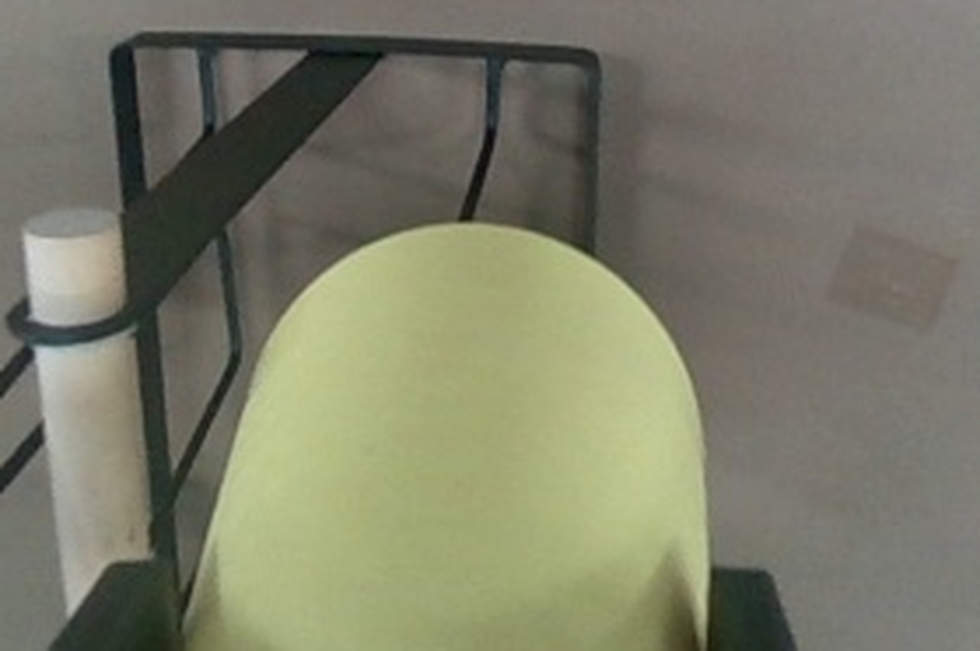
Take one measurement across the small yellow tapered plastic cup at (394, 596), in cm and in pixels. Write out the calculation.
Real size: about 5.7 cm
Endpoints: (190, 596), (708, 596)
Apparent size = 708 - 190 = 518 px
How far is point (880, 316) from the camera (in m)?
0.367
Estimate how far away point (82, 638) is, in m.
0.137
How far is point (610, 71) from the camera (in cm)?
35.6
